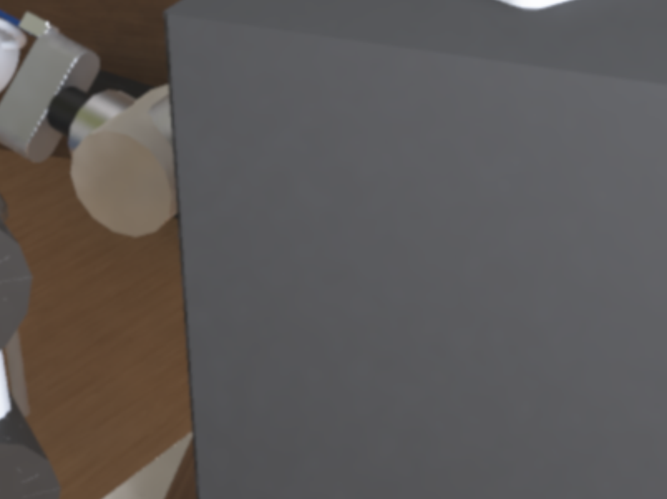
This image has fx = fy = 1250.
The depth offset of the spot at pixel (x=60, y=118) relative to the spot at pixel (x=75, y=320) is -1644 mm.
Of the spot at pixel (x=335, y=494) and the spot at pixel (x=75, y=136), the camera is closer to the spot at pixel (x=335, y=494).
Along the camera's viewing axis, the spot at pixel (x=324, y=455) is 571 mm out.
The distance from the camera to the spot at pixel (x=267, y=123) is 497 mm.
